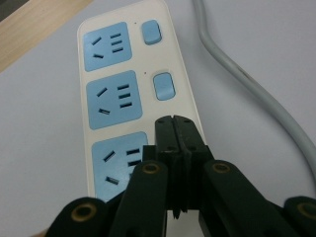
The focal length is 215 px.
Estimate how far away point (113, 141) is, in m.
0.125
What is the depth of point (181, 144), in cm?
8.2
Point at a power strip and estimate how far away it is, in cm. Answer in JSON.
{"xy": [113, 93], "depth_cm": 13.6}
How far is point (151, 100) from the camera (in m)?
0.130
